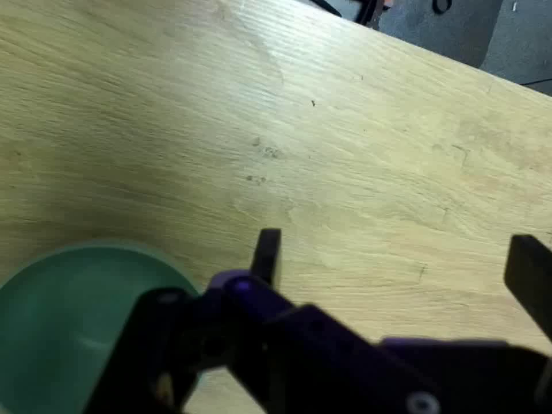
How far from the camera would you say the spot at (43, 180) is (cm)? Number only.
Answer:
33.3
What is the depth value of the spot at (192, 85) (cm)? Number only.
Answer:
33.6
Please estimate how far the spot at (359, 259) lies from the spot at (379, 155). (in cm) Number only.
Answer:
10.2
Could you estimate how far the spot at (474, 366) is from the camera (cm)? Number only.
Answer:
8.6
So is the spot at (359, 259) further from the camera than 65 centimeters, would you say?
Answer:
no
Estimate depth: the spot at (223, 80). (in cm) Number only.
Answer:
34.0
Distance of the spot at (379, 155) from the lens (cm)? Number only.
Answer:
38.4
